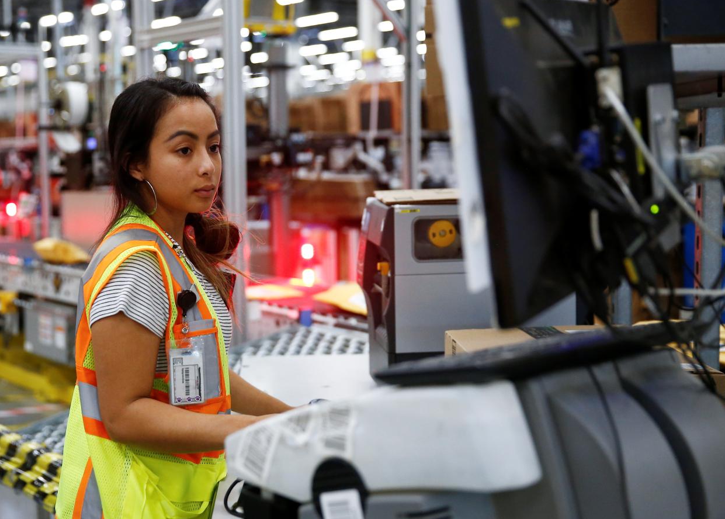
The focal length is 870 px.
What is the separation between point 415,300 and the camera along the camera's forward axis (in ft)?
7.15

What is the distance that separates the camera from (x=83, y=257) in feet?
18.2

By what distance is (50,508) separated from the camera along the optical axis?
93.2 inches

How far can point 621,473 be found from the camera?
91 centimetres

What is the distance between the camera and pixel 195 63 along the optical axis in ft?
21.6

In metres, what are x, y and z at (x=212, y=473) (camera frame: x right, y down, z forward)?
(-0.26, 0.37, 1.50)

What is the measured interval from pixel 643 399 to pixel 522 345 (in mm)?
161

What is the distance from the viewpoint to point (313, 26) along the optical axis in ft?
72.6

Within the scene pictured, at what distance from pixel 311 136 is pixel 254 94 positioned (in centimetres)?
79

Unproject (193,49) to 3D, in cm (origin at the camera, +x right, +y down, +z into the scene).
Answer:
(-96, -119, 490)

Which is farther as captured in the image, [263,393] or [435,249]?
[435,249]

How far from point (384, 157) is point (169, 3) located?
14.4 metres

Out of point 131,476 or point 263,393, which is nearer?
point 131,476

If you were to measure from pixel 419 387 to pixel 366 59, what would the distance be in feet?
31.2

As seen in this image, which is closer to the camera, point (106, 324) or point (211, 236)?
point (106, 324)

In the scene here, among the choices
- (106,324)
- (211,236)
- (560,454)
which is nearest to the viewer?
(560,454)

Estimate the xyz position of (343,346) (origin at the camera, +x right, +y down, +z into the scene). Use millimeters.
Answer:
(-67, 299, 2995)

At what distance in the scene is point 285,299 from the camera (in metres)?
3.93

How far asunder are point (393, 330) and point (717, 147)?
123cm

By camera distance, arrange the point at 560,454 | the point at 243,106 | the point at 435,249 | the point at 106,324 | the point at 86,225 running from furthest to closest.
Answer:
the point at 86,225
the point at 243,106
the point at 435,249
the point at 106,324
the point at 560,454

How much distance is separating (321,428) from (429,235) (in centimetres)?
131

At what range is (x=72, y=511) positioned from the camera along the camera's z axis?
1.48 m

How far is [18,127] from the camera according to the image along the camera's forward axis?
882cm
